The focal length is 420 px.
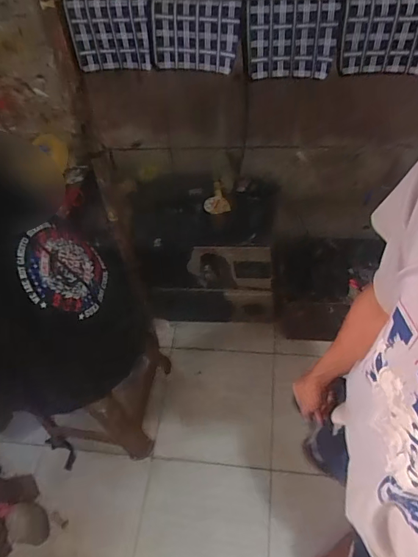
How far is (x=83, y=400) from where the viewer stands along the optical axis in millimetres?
1139

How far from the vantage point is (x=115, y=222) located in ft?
4.285

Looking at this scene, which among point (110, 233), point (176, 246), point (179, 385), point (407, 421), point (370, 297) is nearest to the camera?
point (407, 421)

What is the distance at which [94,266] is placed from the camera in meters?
0.944

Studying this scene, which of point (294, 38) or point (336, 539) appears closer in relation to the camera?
point (294, 38)

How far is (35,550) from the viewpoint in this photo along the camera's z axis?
1420 millimetres

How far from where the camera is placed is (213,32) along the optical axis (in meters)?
0.859

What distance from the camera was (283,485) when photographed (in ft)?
4.713

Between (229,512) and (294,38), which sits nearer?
(294,38)

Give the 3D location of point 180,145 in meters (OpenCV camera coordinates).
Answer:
(-0.090, -0.420, 1.304)

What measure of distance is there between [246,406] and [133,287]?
61.2 cm

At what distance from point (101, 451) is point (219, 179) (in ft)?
3.513

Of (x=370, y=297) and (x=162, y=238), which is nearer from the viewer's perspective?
(x=370, y=297)

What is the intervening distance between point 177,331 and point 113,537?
0.754 meters

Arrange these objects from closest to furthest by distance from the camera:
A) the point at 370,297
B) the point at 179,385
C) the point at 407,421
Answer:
the point at 407,421, the point at 370,297, the point at 179,385

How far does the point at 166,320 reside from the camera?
1824mm

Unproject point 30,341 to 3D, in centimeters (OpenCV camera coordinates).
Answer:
(-43.9, 15.6, 103.9)

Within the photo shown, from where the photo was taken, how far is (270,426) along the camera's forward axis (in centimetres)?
154.2

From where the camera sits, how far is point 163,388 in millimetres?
1666

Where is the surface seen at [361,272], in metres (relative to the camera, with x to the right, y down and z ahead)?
(0.632, -0.026, 1.744)

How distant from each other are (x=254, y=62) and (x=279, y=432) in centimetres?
120.8

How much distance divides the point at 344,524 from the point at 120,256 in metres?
1.106

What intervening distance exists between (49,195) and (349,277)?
1.217 m
